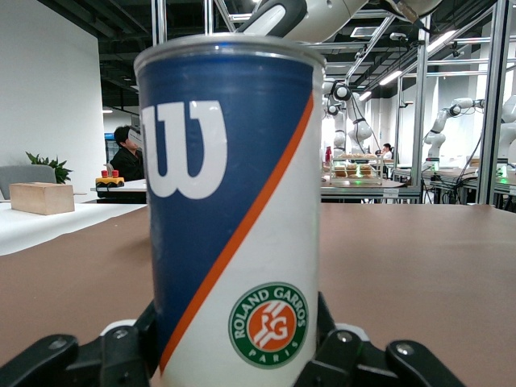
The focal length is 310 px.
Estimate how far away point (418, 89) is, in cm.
175.6
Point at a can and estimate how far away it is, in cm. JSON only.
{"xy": [230, 101], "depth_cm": 8.9}
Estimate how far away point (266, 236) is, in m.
0.10
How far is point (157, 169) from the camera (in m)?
0.10
